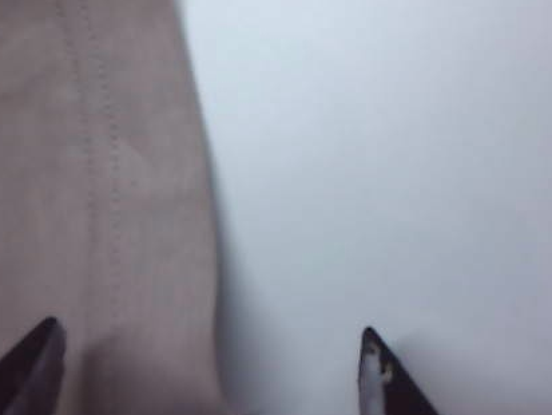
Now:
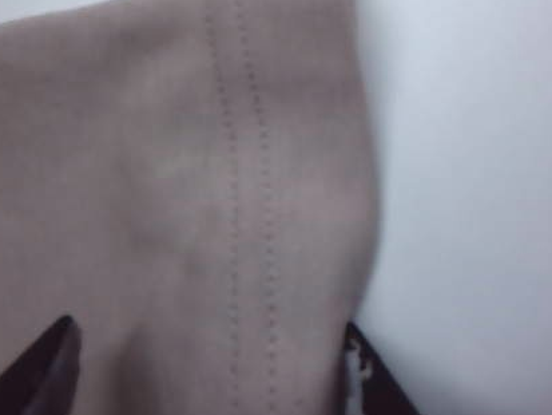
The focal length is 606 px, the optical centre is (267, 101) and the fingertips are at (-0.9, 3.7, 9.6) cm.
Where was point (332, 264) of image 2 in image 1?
[169, 133]
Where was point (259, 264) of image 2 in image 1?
[109, 141]
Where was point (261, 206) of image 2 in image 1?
[96, 75]
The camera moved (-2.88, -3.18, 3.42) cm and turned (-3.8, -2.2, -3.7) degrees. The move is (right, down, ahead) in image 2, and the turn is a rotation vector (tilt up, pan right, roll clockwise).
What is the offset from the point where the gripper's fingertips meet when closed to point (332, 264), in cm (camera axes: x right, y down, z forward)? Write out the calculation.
In image 1: (169, 133)
Lens distortion: small
Corrected for the turn = (169, 133) rotated by (3.8, 2.2, 3.7) degrees = (192, 87)
Shift in y = 87 - 264 = -177 px
Pixels from centre = 87 - 101 = -14 px
Depth = (focal length · move down - pixels from centre · move ahead) / shift = (606 · (-3.18) - (-14) · 3.42) / (-177) = (-1927.08 - (-47.88)) / (-177) = -1879.2 / (-177) = 10.6 cm
Right of the camera = (x - centre x) · depth / focal length = (332 - 267) · 10.6 / 606 = 1.1 cm
Down from the camera = (y - centre y) · depth / focal length = (264 - 101) · 10.6 / 606 = 2.9 cm
From the fingertips = (right, down, depth) - fingertips = (1.1, 2.9, 10.6) - (-0.9, 3.7, 9.6) = (2.0, -0.8, 1.0) cm
Between the fingers? maybe
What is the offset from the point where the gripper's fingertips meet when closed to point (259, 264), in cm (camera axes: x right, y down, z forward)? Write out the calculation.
In image 1: (109, 141)
Lens distortion: small
Corrected for the turn = (109, 141) rotated by (3.8, 2.2, 3.7) degrees = (133, 91)
Shift in y = 91 - 264 = -173 px
Pixels from centre = 91 - 101 = -10 px
Depth = (focal length · move down - pixels from centre · move ahead) / shift = (606 · (-3.18) - (-10) · 3.42) / (-173) = (-1927.08 - (-34.2)) / (-173) = -1892.88 / (-173) = 10.9 cm
Right of the camera = (x - centre x) · depth / focal length = (259 - 267) · 10.9 / 606 = -0.1 cm
Down from the camera = (y - centre y) · depth / focal length = (264 - 101) · 10.9 / 606 = 2.9 cm
From the fingertips = (right, down, depth) - fingertips = (-0.1, 2.9, 10.9) - (-0.9, 3.7, 9.6) = (0.8, -0.8, 1.3) cm
Between the fingers? no
